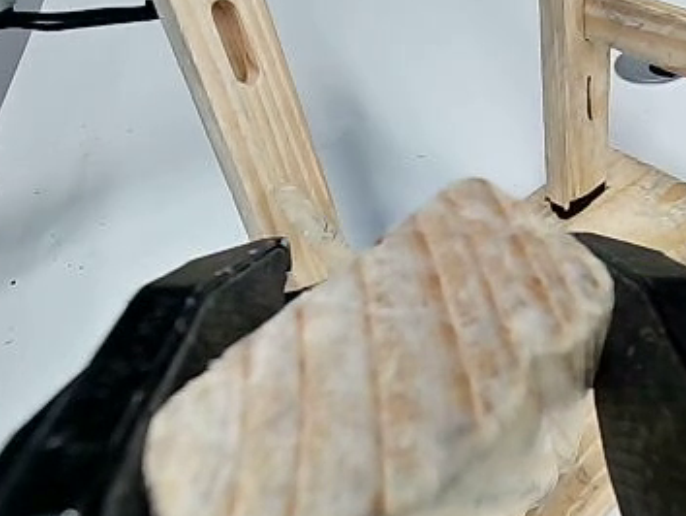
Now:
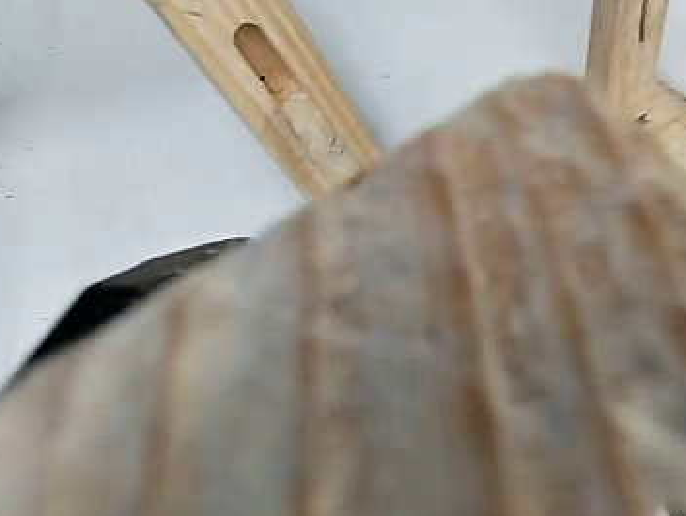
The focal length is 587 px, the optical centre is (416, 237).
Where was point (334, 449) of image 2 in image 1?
moved
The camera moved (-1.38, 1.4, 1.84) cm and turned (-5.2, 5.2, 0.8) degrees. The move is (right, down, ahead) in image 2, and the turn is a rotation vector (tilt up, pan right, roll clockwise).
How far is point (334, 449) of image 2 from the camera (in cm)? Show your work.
Same point in image 1: it moved, so can't triangulate
Estimated depth ≈ 6.1 cm
